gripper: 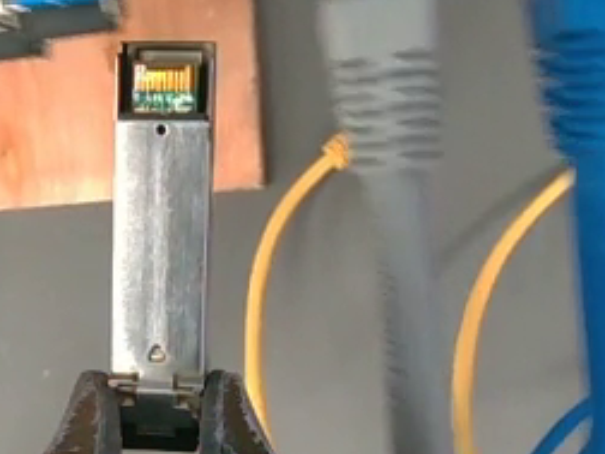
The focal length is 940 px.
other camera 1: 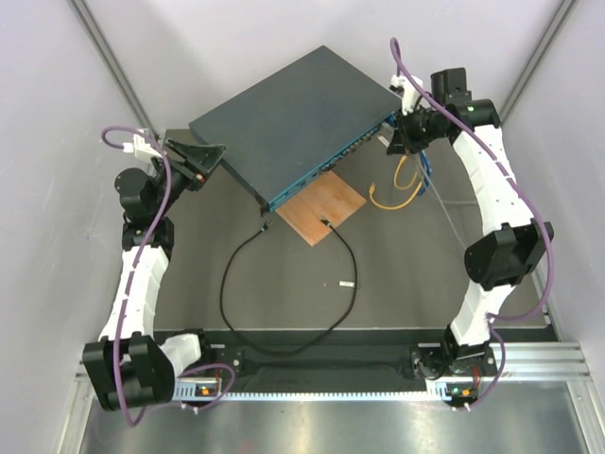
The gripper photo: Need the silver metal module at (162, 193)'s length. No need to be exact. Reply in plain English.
The real-world length of the silver metal module at (162, 193) comes to approximately 48 mm.
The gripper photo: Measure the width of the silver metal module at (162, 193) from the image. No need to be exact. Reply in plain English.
The real width of the silver metal module at (162, 193) is roughly 13 mm.
